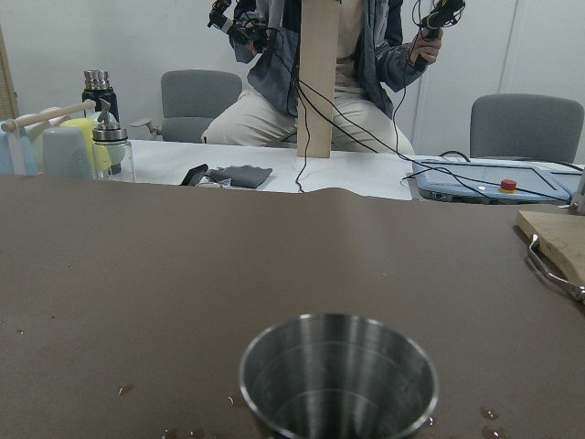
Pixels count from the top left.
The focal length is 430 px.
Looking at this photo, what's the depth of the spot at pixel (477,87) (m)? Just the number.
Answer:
2.233
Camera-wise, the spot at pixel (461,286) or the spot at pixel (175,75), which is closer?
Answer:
spot at pixel (461,286)
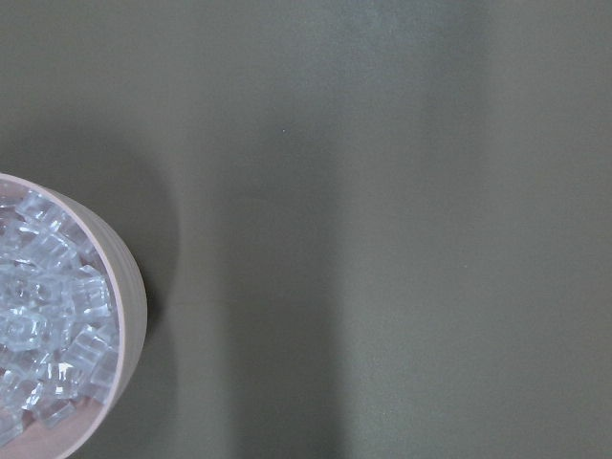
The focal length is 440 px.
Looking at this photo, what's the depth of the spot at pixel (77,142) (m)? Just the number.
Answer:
0.374
